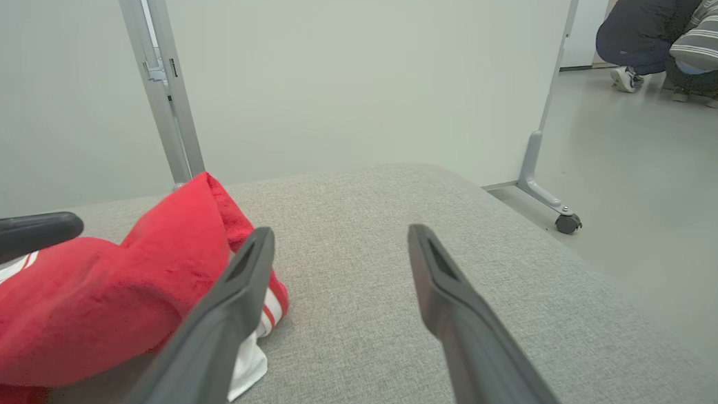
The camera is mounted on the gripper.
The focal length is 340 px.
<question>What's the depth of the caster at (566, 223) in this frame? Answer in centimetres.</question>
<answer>~113.3 cm</answer>
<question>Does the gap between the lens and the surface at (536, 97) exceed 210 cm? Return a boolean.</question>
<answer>false</answer>
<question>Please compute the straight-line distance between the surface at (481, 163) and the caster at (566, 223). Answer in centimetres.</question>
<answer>~33.5 cm</answer>
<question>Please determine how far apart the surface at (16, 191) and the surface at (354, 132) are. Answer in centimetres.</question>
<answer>~75.2 cm</answer>
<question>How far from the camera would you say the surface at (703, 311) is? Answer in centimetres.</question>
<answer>~95.8 cm</answer>
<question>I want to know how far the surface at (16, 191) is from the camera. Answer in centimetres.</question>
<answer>~62.2 cm</answer>
